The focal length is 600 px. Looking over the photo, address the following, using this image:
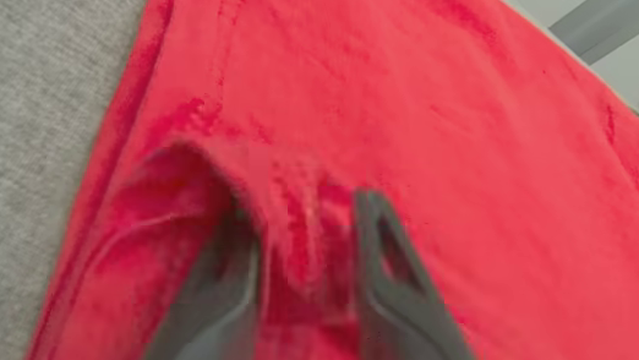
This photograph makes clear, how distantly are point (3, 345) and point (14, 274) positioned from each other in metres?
0.012

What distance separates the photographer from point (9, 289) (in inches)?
3.70

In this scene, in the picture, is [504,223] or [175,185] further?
[504,223]

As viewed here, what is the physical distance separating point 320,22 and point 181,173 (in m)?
0.076

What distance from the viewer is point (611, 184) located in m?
0.237

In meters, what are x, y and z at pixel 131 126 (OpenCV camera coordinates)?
(-0.037, -0.011, 0.116)

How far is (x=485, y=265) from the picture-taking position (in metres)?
0.164

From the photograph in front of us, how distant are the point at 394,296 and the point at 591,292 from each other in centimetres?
13.3

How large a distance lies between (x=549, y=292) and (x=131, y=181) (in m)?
0.126

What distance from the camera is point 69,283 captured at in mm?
98

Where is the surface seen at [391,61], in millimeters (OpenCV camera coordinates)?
(21, -35, 180)

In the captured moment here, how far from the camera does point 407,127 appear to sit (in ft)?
0.555

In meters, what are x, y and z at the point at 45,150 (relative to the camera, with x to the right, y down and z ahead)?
(-0.051, -0.006, 0.108)

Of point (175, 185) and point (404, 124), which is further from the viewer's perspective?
point (404, 124)

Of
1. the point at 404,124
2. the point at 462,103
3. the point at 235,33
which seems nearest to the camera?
the point at 235,33

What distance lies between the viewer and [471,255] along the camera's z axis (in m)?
0.162

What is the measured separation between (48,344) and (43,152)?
0.036 meters

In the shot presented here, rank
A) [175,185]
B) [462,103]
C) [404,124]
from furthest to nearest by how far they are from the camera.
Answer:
[462,103] > [404,124] > [175,185]

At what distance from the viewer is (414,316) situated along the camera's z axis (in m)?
0.080

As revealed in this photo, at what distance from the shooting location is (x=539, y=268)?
0.179m

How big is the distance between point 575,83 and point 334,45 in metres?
0.140

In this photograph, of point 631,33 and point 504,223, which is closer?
point 504,223

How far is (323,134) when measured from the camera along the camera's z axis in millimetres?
149
